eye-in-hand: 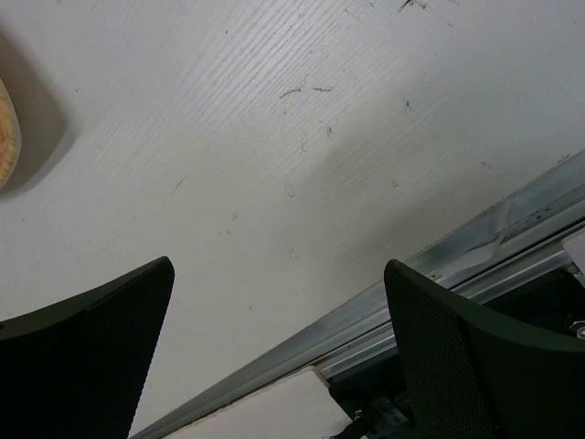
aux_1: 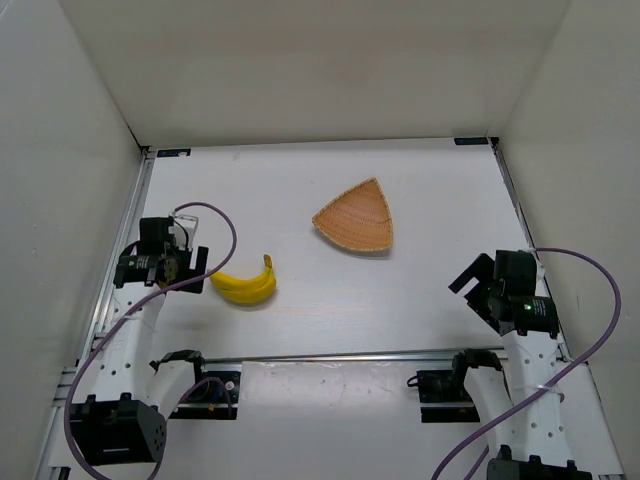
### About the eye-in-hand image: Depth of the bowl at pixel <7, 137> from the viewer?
271 mm.

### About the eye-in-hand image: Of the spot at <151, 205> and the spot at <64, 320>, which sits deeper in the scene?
The spot at <151, 205>.

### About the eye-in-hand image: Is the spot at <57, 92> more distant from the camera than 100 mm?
Yes.

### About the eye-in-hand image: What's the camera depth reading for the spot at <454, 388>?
82 mm.

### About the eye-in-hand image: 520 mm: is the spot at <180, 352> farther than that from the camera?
No.

